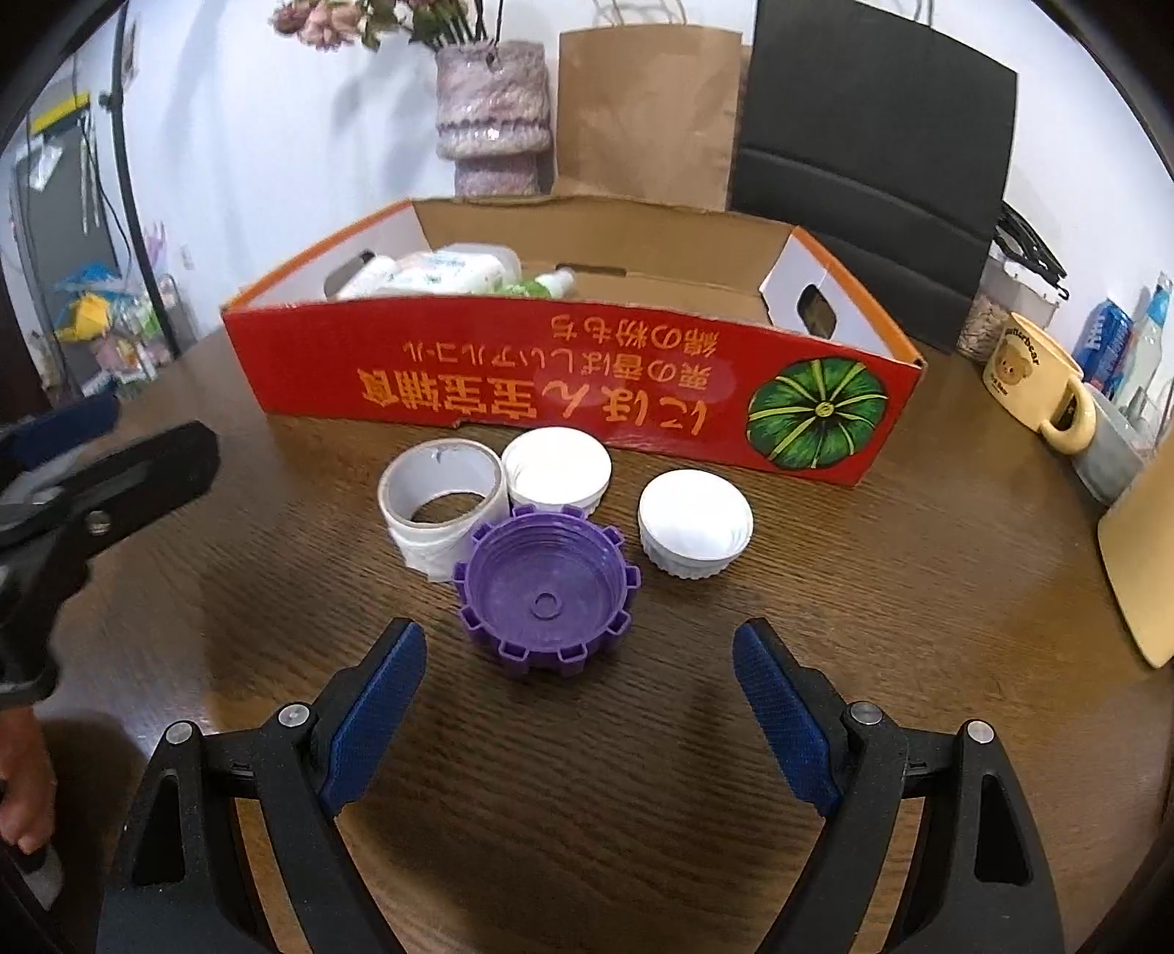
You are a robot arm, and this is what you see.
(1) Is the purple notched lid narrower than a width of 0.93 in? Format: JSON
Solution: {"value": false}
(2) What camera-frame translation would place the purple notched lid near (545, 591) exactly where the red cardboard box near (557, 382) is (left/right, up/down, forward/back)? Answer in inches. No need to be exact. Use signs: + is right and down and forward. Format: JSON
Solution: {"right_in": 0, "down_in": -3, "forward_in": 1}
